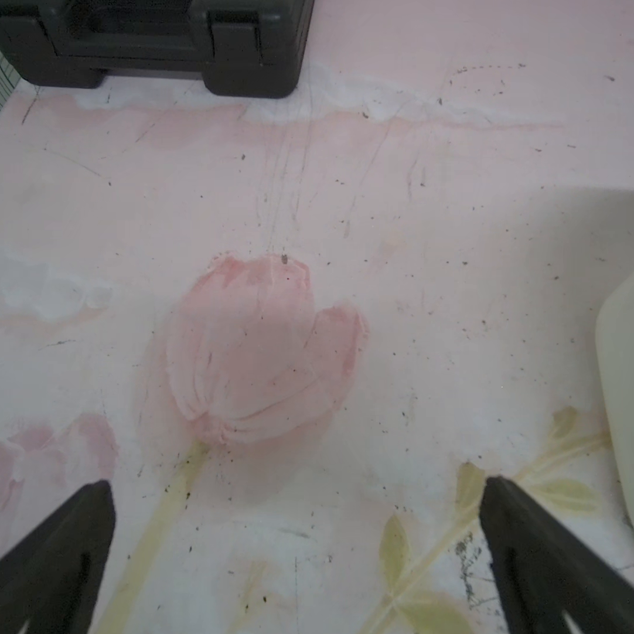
the painted tulip at pixel 259,353 real width	10.4 cm
